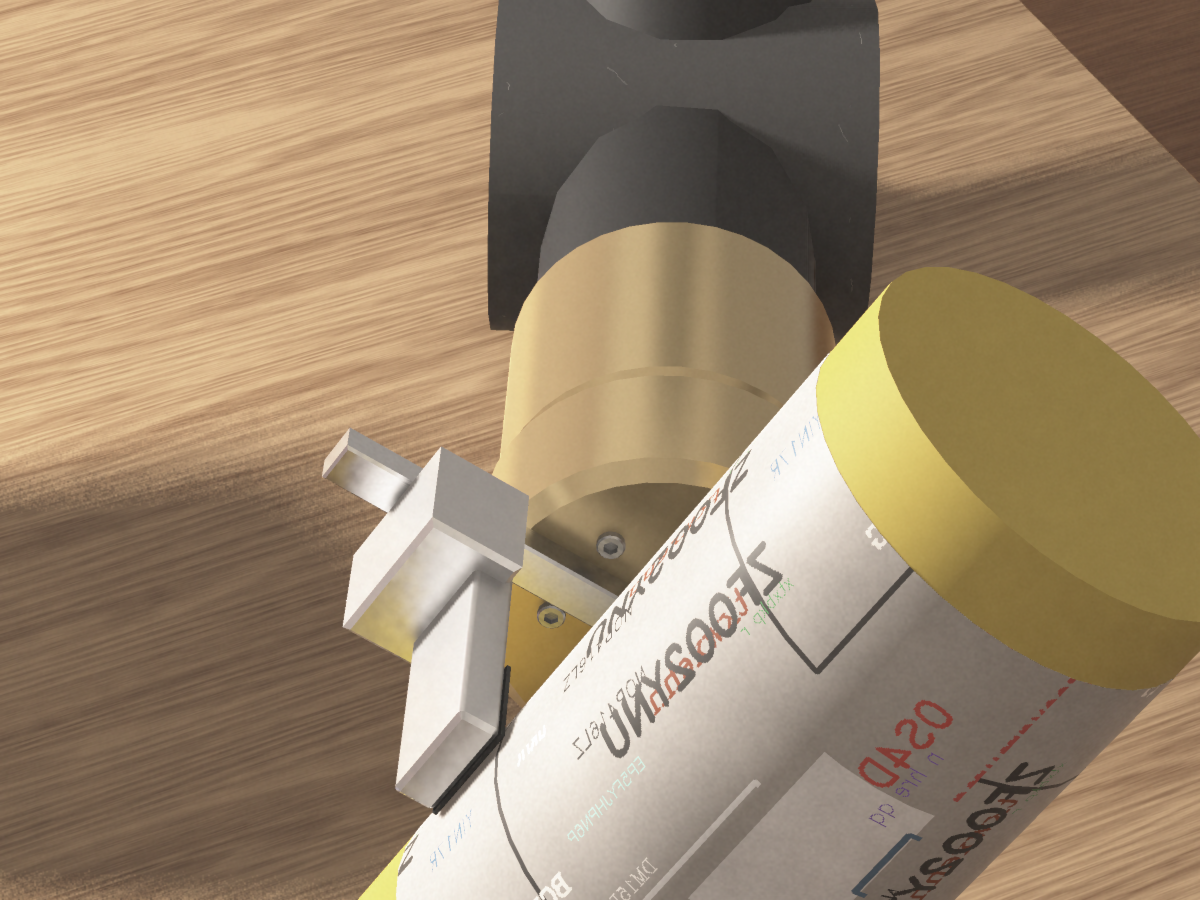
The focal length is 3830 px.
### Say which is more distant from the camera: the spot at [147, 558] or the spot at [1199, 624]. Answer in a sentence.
The spot at [147, 558] is farther.

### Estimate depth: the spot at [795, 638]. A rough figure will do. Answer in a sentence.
I'd say 54 cm.

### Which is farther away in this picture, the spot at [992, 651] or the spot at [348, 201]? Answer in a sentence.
My answer is the spot at [348, 201].

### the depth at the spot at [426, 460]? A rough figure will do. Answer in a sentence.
The depth is 106 cm.

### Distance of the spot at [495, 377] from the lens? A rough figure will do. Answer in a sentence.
I'd estimate 108 cm.

